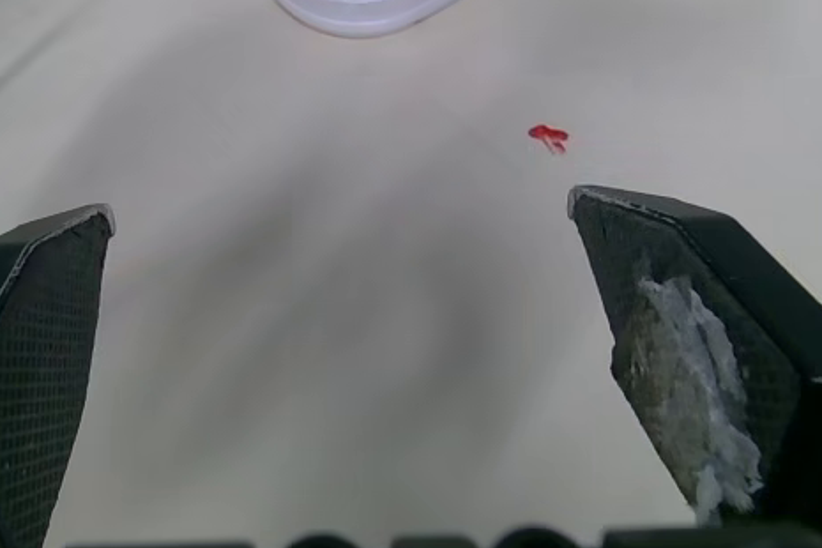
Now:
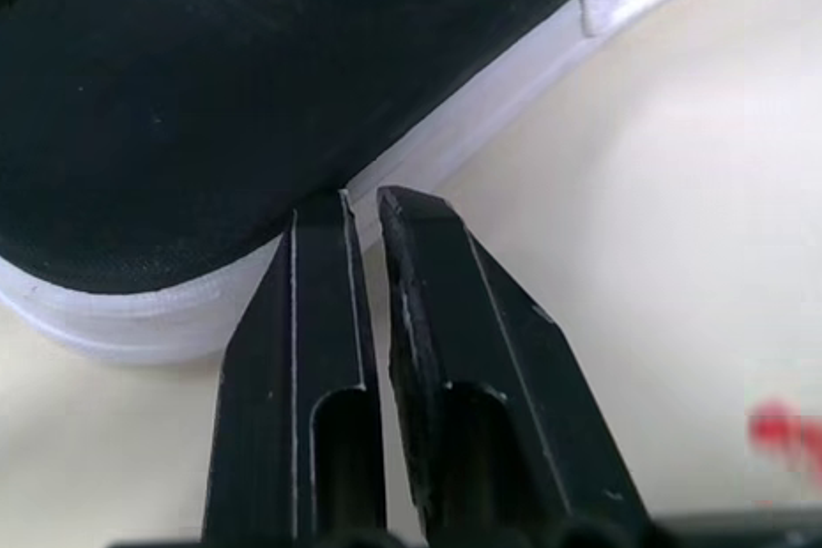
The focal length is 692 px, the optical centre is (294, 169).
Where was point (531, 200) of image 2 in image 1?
[434, 32]
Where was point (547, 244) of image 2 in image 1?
[439, 49]
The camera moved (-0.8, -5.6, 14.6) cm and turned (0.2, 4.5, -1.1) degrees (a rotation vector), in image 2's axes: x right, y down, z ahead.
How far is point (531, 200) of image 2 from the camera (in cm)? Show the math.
In image 1: (434, 32)
Lens distortion: small
Without the rotation = (434, 32) rotated by (-0.2, -4.5, 1.1) degrees = (381, 38)
Disparity in y = 38 - 200 = -162 px
Pixels from centre = 38 - 169 = -131 px
Depth = (focal length * move down - pixels from centre * move ahead) / disparity = (692 * (-5.6) - (-131) * 14.6) / (-162) = (-3875.2 - (-1912.6)) / (-162) = -1962.6 / (-162) = 12.1 cm
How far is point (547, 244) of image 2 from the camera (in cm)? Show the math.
In image 1: (439, 49)
Lens distortion: small
Without the rotation = (439, 49) rotated by (-0.2, -4.5, 1.1) degrees = (385, 55)
Disparity in y = 55 - 244 = -189 px
Pixels from centre = 55 - 169 = -114 px
Depth = (focal length * move down - pixels from centre * move ahead) / disparity = (692 * (-5.6) - (-114) * 14.6) / (-189) = (-3875.2 - (-1664.4)) / (-189) = -2210.8 / (-189) = 11.7 cm
